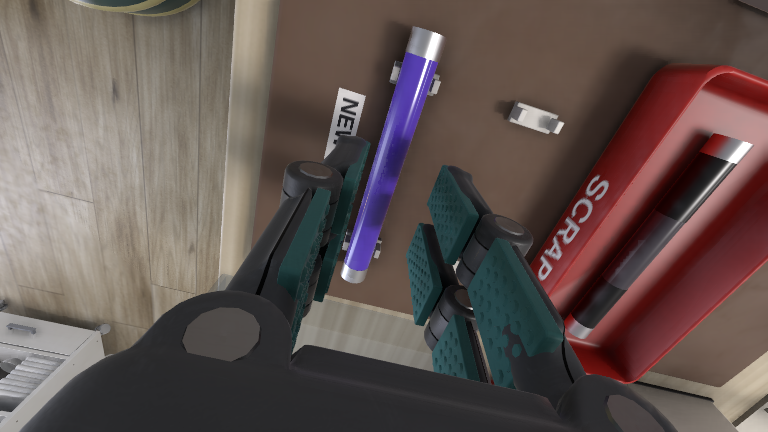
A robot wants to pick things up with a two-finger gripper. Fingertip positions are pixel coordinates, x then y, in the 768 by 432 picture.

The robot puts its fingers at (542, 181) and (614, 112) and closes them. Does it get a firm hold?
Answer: No

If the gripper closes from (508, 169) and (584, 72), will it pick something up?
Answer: Yes

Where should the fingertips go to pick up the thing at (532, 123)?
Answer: [[488, 158], [582, 72]]

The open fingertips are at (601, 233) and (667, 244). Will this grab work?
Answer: Yes

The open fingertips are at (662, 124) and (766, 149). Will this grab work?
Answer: No

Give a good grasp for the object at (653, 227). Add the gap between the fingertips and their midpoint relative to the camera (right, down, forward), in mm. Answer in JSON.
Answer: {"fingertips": [[564, 266], [644, 289]], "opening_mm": 57, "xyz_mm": [145, 40, 205]}

